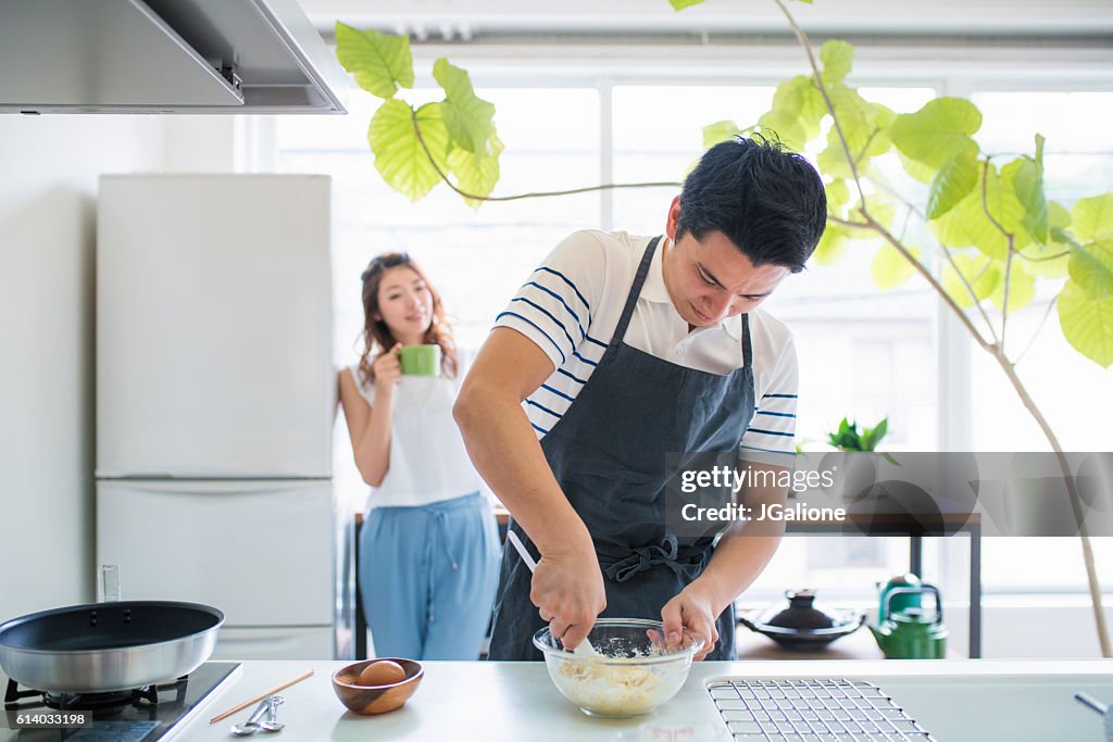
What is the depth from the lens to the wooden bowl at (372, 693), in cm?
94.6
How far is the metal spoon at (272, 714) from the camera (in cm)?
94.5
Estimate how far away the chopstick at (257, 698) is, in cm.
100.5
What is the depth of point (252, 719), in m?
0.92
